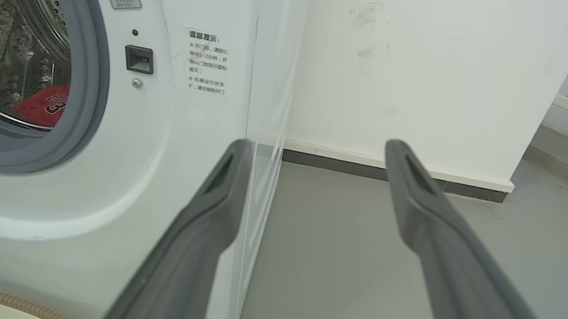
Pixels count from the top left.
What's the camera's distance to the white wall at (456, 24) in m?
0.756m
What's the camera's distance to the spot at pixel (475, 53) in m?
0.782m
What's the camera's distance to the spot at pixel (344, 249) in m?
0.776m
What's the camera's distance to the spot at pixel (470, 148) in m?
0.917m
